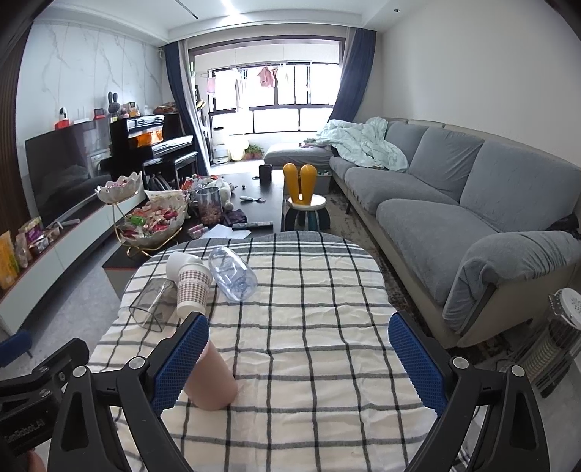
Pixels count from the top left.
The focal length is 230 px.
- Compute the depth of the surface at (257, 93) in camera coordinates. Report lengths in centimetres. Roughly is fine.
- 403 cm
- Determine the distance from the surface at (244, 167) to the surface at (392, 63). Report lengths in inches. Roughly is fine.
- 114 in
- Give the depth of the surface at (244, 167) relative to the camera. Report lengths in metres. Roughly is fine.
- 3.85 m
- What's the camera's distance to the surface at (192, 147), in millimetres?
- 3066 mm
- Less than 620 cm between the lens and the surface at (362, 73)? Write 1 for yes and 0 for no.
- 1
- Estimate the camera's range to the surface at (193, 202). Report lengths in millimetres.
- 983 mm
